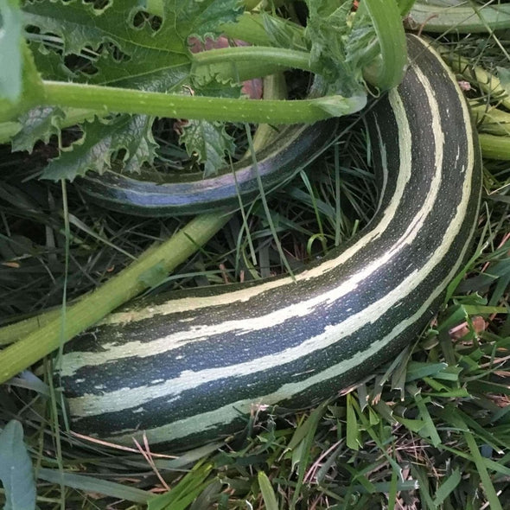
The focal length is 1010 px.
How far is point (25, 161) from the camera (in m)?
0.81
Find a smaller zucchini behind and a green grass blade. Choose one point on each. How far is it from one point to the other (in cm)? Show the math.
Smaller zucchini behind: at (213, 187), depth: about 78.8 cm
Green grass blade: at (95, 485), depth: about 74.7 cm
Difference across the image: about 23.9 cm
Depth difference = 78.8 - 74.7 = 4.1 cm
Distance = sqrt(difference across the image^2 + depth difference^2) = sqrt(23.9^2 + 4.1^2) = 24.2 cm
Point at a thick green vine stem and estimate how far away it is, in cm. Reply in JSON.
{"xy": [197, 105], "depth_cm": 60.3}
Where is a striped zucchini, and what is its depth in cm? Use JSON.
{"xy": [305, 312], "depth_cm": 73.5}
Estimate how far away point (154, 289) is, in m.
0.80
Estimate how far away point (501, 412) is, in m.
0.77
